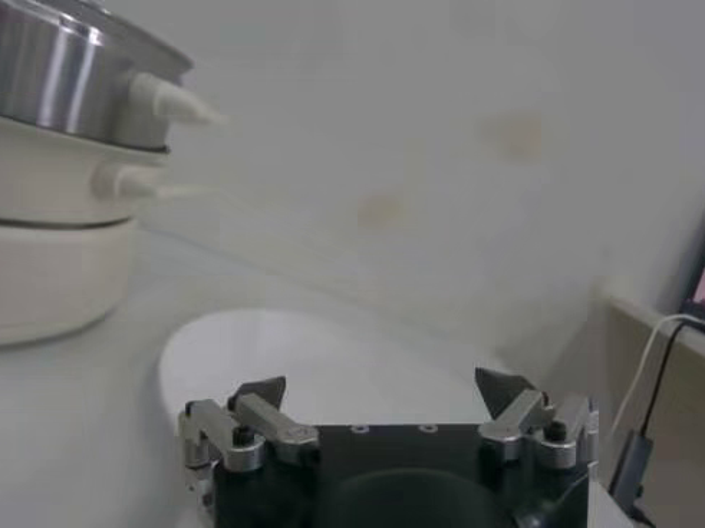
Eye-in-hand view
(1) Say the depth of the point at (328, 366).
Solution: The depth is 45.3 cm.
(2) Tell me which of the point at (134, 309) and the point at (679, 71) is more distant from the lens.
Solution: The point at (679, 71), by depth.
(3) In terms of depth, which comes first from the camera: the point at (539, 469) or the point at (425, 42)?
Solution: That would be the point at (539, 469).
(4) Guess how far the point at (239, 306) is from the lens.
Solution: The depth is 53.6 cm.
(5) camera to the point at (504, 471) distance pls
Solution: 14.2 cm or so.
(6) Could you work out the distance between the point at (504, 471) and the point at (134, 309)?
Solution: Roughly 38.9 cm in a straight line.
